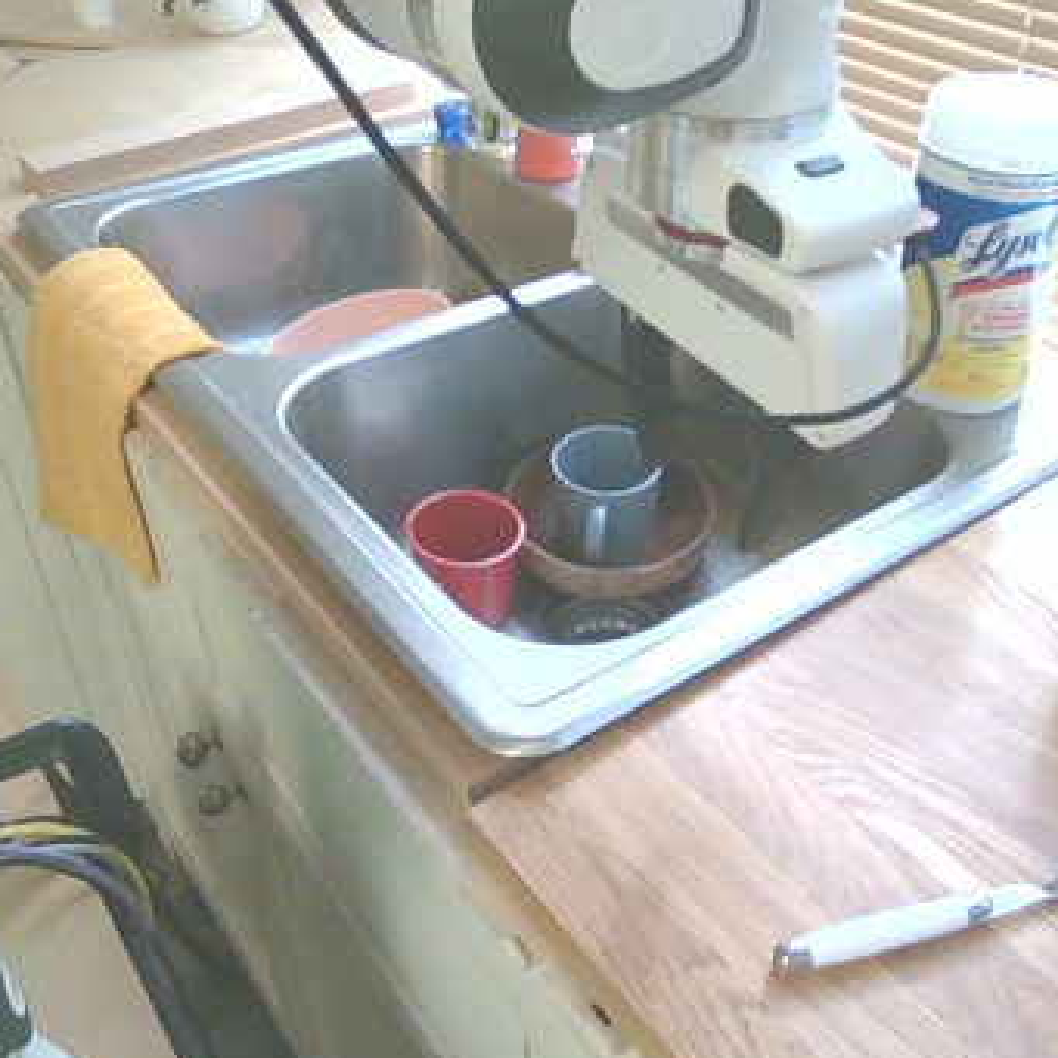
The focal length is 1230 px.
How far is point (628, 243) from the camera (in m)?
0.585
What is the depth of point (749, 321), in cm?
52.0
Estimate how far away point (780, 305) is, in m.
0.502
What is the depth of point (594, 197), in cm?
59.8
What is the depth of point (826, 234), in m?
0.453
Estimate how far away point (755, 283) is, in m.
0.512
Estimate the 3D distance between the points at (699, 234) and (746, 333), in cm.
4.7
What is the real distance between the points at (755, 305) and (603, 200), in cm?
11.7
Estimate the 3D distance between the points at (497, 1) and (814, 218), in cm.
14.2
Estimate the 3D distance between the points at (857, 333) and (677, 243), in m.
0.112
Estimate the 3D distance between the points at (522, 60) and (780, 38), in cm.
11.3
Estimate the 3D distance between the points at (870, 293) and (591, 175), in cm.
17.7
